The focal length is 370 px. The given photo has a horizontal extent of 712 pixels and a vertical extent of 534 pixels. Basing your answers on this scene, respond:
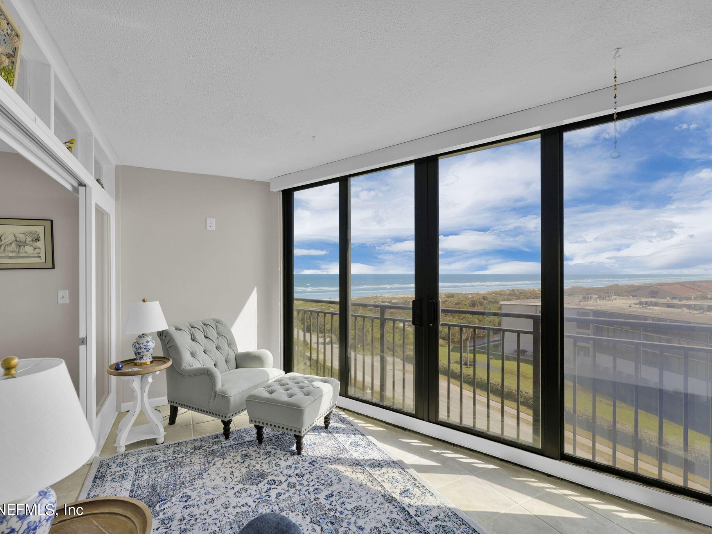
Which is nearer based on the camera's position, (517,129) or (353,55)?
(353,55)

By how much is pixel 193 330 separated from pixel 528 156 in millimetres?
3225

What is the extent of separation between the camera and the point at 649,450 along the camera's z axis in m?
2.29

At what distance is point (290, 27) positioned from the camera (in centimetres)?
165

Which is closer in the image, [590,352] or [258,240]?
[590,352]

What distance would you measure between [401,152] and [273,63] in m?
1.52

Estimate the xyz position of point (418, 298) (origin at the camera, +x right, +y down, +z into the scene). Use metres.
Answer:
(0.54, 0.27, 3.22)

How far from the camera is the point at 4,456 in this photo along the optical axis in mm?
758

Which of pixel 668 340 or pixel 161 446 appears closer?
pixel 668 340

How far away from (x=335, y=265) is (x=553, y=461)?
2.48 meters

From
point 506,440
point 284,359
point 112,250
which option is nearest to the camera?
point 506,440

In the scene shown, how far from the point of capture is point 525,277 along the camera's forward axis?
2.73 m

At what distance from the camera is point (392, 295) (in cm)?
354

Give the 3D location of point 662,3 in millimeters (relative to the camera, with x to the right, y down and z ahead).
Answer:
(1254, -1079, 1536)

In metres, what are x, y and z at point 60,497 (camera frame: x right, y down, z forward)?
(-1.78, 1.38, 2.14)

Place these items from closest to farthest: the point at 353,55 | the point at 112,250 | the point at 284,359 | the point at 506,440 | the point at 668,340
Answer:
the point at 353,55 → the point at 668,340 → the point at 506,440 → the point at 112,250 → the point at 284,359

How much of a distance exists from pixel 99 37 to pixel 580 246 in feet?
9.74

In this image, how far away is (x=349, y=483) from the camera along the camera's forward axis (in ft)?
7.85

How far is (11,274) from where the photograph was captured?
5.35 feet

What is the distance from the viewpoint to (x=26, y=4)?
4.74 ft

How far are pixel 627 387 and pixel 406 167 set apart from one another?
2325 millimetres

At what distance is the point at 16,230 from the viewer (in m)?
1.67

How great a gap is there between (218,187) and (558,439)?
12.9 feet
